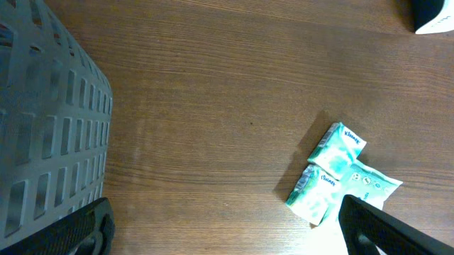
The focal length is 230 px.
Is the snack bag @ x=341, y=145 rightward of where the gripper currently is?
Yes.
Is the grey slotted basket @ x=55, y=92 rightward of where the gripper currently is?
No.
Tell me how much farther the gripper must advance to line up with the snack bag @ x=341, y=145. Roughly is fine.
Still 23 cm.
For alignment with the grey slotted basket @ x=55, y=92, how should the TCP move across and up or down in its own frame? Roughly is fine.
Shift 11 cm left and 3 cm up.
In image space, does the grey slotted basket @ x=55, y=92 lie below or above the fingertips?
In the camera image, the grey slotted basket @ x=55, y=92 is above the fingertips.
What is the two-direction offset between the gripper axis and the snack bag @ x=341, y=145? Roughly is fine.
Go 17 cm right and 10 cm down.
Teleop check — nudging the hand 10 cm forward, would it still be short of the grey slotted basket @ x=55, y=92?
No.
